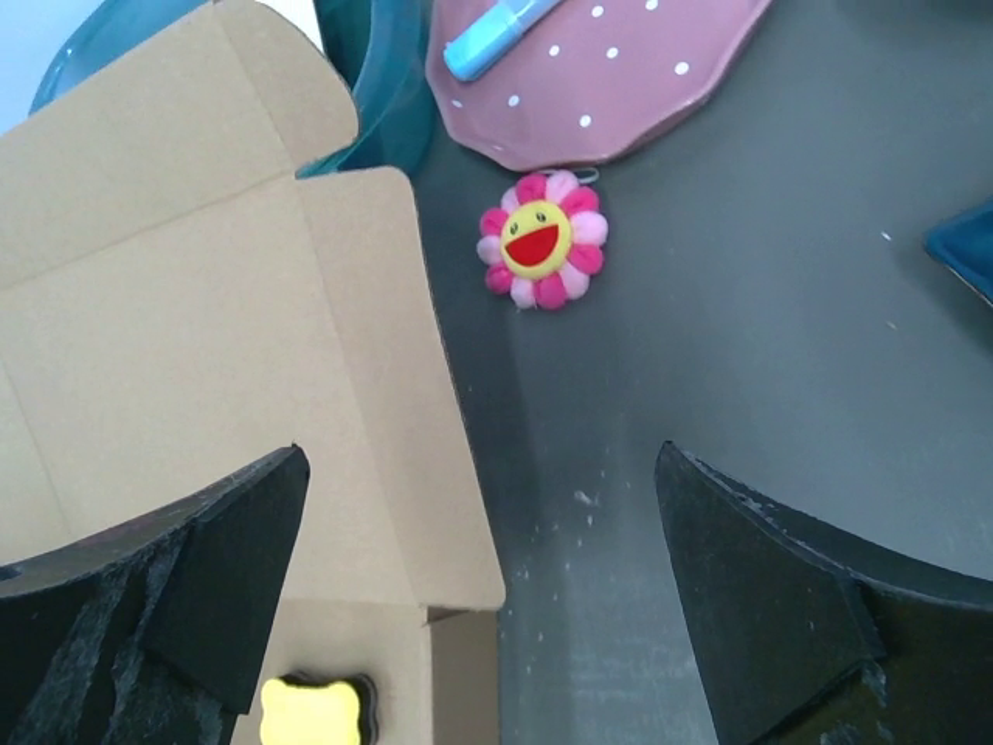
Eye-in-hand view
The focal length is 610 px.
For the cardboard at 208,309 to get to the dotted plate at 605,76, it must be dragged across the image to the right.
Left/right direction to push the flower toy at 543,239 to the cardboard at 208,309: left.
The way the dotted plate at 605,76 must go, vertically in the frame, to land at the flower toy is down.
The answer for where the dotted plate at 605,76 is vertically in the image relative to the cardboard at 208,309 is up.
